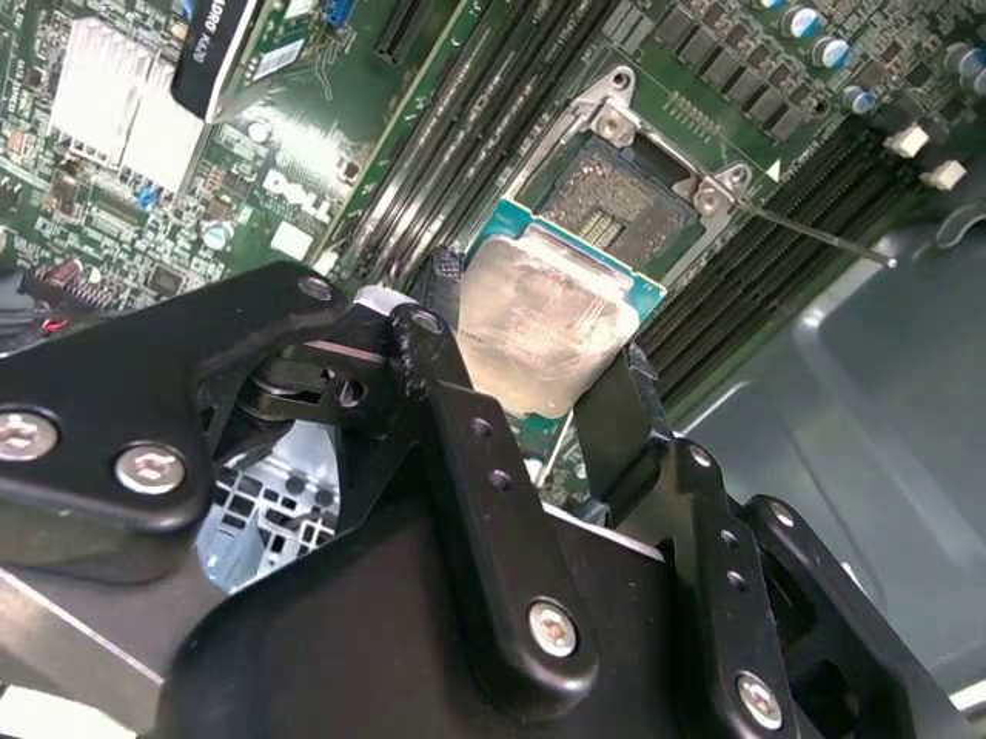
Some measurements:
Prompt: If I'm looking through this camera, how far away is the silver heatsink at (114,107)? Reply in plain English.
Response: Somewhere near 198 mm.

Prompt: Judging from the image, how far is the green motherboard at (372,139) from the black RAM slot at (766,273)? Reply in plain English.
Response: roughly 158 mm

